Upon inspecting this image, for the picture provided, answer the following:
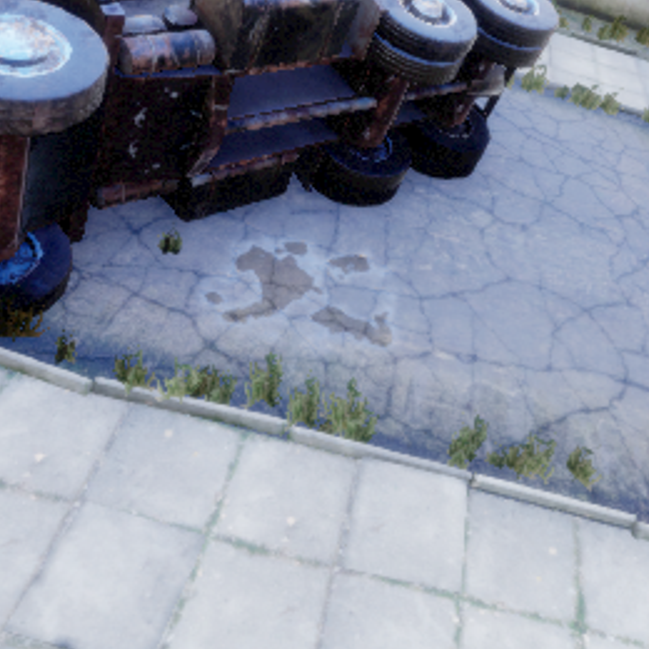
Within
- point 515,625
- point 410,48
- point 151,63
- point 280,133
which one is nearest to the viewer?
point 515,625

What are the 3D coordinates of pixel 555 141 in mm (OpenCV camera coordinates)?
(3755, -2979, 12366)

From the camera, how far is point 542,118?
42.2 ft

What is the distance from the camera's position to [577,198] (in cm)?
1123

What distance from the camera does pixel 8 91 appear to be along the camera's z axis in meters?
5.77

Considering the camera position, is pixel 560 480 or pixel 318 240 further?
pixel 318 240

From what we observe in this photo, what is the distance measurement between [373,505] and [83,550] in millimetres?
2166

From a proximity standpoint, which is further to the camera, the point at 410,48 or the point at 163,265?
the point at 163,265

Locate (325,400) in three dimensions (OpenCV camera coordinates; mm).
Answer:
(55, 643, 7824)

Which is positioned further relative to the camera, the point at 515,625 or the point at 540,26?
the point at 540,26

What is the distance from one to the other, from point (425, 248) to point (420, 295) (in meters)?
0.88

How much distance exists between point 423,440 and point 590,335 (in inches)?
108

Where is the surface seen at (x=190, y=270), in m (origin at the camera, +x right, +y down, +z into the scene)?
(-1.34, -0.63, 8.72)

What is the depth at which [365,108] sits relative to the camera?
9214 mm

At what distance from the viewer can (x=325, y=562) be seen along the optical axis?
6.73m

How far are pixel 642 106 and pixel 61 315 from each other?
11137mm

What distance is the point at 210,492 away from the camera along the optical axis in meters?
6.99

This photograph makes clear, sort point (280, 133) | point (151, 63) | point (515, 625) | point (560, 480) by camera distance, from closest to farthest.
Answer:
1. point (515, 625)
2. point (151, 63)
3. point (560, 480)
4. point (280, 133)

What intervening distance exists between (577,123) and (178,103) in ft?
26.0

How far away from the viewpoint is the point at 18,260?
26.3ft

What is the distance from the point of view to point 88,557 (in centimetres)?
647

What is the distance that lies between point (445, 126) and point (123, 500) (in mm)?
6499

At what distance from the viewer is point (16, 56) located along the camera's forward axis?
5924 mm
